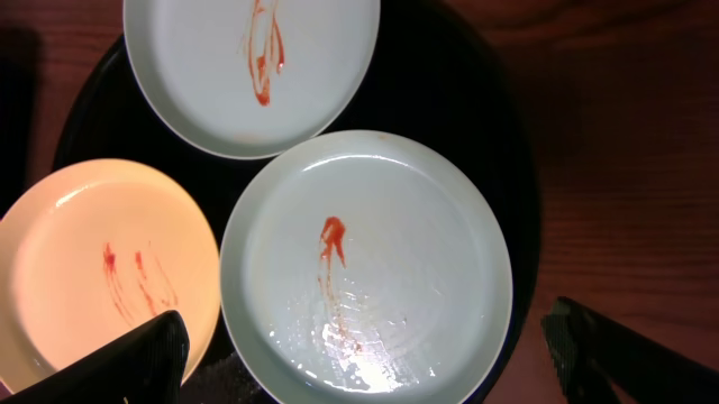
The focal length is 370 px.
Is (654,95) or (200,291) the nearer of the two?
(654,95)

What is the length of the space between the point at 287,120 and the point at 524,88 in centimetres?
15.7

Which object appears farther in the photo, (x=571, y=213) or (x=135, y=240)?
(x=135, y=240)

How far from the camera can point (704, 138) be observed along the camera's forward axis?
0.204 meters

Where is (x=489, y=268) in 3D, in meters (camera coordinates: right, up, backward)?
(0.080, -0.041, -0.219)

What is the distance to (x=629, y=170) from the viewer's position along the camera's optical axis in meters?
0.212

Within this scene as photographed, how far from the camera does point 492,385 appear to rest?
0.224 metres

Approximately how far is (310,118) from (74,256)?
0.215m

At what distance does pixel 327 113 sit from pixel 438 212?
0.097m

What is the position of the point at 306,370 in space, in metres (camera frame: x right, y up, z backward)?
(-0.034, -0.116, -0.246)

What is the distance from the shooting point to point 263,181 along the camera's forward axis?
24.4 centimetres

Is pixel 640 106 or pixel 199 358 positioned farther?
pixel 199 358

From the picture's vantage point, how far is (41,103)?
0.321 meters

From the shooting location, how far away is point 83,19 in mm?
315

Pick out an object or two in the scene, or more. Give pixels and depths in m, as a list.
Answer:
- tray (451,77): 0.233 m

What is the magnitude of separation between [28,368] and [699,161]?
0.474m

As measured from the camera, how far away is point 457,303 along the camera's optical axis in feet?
0.742

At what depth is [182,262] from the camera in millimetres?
267
